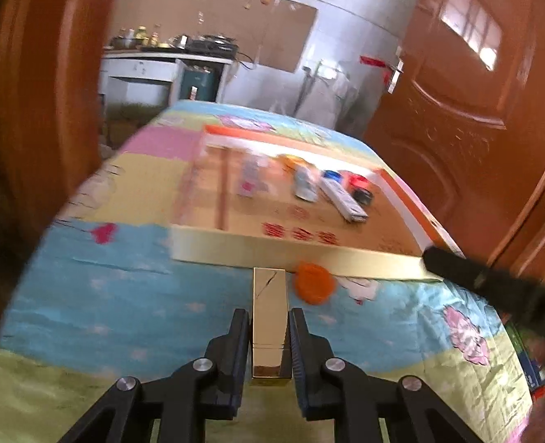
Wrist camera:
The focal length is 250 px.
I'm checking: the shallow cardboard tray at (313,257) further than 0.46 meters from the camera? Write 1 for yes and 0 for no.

0

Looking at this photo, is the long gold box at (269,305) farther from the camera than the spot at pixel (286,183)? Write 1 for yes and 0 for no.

0

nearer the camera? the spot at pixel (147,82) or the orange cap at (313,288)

The orange cap at (313,288) is the nearer one.

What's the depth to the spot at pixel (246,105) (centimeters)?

I'd say 196.9 centimeters.

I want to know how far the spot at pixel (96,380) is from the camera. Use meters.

Somewhere near 0.088 meters.

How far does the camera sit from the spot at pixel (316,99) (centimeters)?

146.9 centimeters.

